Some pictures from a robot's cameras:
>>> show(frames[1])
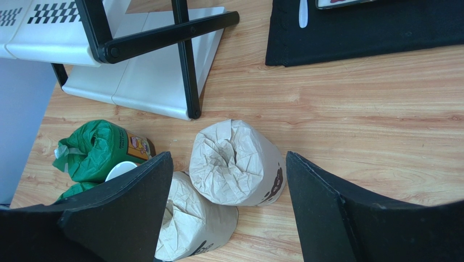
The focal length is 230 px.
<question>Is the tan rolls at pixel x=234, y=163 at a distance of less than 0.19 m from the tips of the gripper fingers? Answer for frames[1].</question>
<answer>Yes.</answer>
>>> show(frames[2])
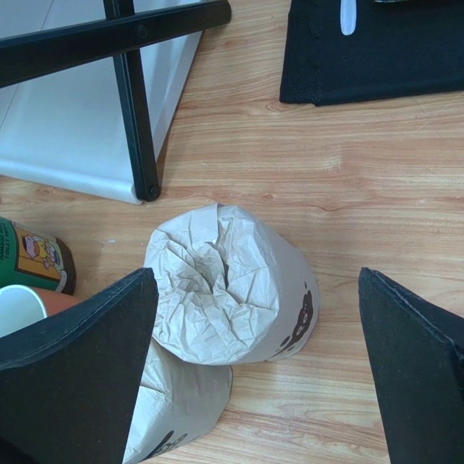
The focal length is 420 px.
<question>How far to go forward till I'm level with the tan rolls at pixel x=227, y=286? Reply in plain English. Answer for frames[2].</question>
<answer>The fingertips would draw level with the tan rolls at pixel x=227, y=286 after a forward move of 0.060 m.</answer>
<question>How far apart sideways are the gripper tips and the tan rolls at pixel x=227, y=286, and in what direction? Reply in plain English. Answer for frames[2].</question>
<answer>To be in line with the tan rolls at pixel x=227, y=286, the fingertips should slide 0.018 m to the left.</answer>
